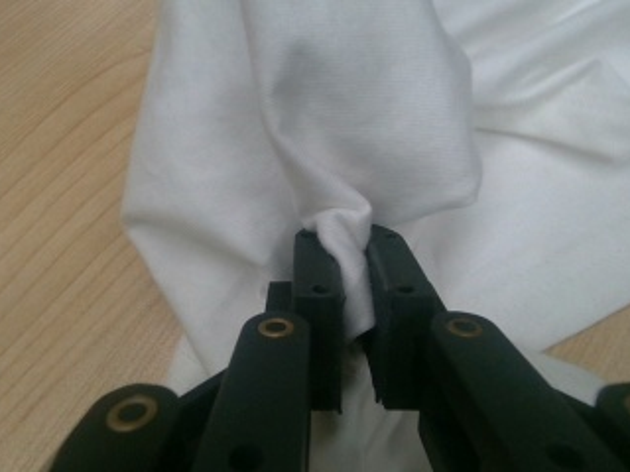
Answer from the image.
The estimated depth of the point at (125,205) from the camera is 4.5 inches.
The distance between the lens and the point at (363,443) is 3.6 inches.
From the lens, the point at (377,240) is about 3.7 inches away.
Relative to the camera, the point at (380,130) sits at a depth of 3.2 inches.
Looking through the camera, the point at (262,374) is about 2.4 inches away.
In camera coordinates, the point at (176,248) has a depth of 4.4 inches.
The range from the camera to the point at (317,260) is 3.4 inches.
